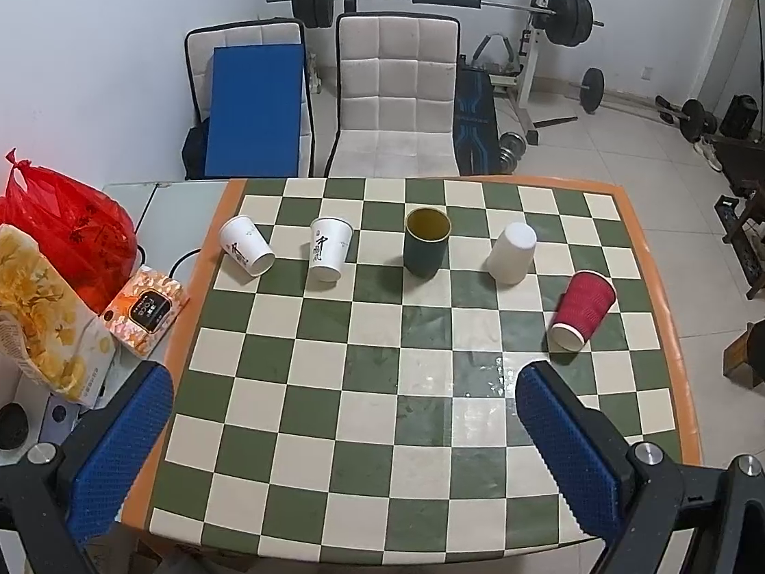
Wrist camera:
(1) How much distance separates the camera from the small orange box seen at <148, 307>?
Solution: approximately 61.2 cm
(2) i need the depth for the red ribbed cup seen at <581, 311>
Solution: approximately 56.0 cm
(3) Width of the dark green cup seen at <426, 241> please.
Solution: approximately 6.5 cm
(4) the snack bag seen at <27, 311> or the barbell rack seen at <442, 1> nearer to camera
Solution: the snack bag
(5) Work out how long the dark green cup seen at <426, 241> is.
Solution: approximately 11.8 cm
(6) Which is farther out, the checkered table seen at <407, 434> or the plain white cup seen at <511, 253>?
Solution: the plain white cup
